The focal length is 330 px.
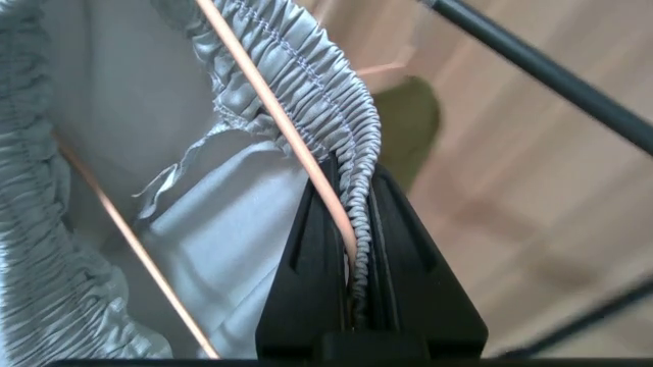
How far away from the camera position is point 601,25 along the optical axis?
45.0cm

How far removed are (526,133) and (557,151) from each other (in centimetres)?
5.7

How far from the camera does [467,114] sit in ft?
1.882

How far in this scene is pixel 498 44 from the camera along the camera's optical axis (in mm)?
300

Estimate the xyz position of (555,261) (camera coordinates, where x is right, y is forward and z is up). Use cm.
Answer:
(45.9, 64.4, -15.5)

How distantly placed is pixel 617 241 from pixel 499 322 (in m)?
0.305

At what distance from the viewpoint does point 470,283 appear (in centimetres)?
74.3

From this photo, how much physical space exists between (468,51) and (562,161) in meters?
0.240

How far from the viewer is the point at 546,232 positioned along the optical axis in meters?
0.618

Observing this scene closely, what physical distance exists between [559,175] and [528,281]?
256 millimetres

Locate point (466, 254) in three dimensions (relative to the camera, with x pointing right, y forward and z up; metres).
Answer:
(0.310, 0.706, -0.153)

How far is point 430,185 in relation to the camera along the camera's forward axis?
663 mm

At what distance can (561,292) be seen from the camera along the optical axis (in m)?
0.668

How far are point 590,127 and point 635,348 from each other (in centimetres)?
49.1

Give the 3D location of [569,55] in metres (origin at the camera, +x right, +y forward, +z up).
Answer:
(0.361, 0.479, 0.185)

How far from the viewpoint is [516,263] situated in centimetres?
67.5

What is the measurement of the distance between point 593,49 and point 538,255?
0.383 meters

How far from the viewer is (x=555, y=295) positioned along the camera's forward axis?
67.8 cm
